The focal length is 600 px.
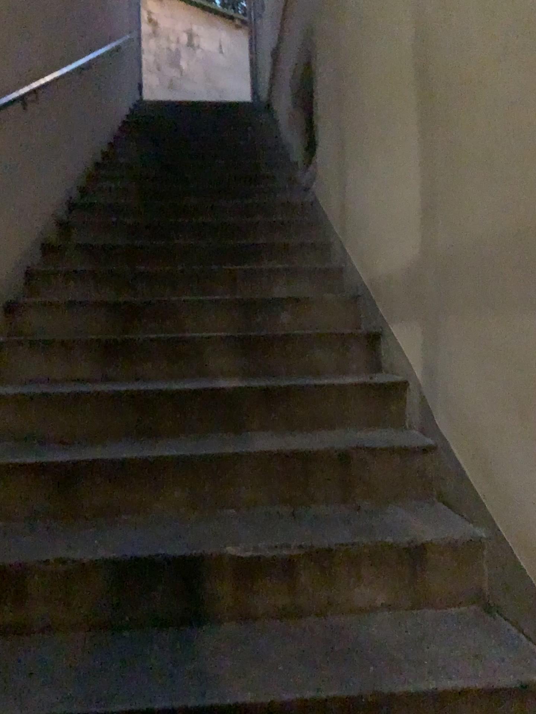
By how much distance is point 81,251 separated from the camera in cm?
347

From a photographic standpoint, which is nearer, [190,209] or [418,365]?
[418,365]

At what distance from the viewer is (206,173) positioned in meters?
4.79

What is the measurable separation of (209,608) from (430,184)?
1.41 m

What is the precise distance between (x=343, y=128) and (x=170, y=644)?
2607 mm

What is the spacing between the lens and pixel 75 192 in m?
4.23

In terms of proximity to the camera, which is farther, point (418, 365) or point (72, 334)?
point (72, 334)

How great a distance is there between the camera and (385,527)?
1.62 m

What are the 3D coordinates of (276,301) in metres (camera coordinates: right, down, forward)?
(0.05, -0.23, 2.91)

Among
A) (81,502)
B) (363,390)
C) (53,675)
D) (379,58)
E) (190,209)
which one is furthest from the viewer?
(190,209)

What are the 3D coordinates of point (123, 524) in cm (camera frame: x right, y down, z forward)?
(-41, 49, 168)

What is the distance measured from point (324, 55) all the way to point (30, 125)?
1.75 meters

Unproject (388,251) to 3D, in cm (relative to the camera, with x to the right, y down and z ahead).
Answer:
(49, -40, 241)

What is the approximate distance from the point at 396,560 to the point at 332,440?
0.48 m

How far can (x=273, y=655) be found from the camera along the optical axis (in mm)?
1302

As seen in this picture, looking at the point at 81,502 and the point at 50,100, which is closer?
the point at 81,502

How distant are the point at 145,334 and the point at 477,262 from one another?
58.3 inches

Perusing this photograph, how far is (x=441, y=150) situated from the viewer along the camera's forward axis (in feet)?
5.88

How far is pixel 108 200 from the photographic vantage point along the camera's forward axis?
13.9 ft

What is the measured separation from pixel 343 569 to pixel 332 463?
0.39 metres

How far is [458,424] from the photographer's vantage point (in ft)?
5.55

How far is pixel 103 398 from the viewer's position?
2121mm

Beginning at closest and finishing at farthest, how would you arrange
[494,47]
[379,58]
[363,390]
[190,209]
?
[494,47] < [363,390] < [379,58] < [190,209]
